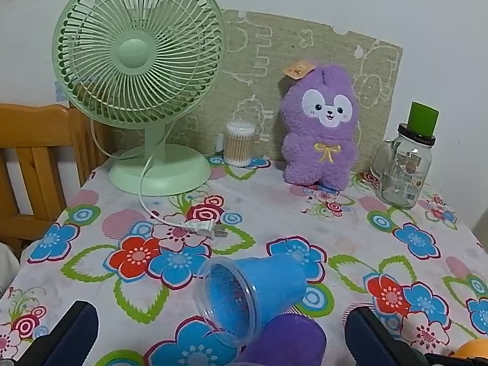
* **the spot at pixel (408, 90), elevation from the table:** 19.8 centimetres.
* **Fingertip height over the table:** 13.0 centimetres.
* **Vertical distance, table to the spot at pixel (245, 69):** 17.6 centimetres.
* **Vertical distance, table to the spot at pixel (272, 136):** 4.9 centimetres.
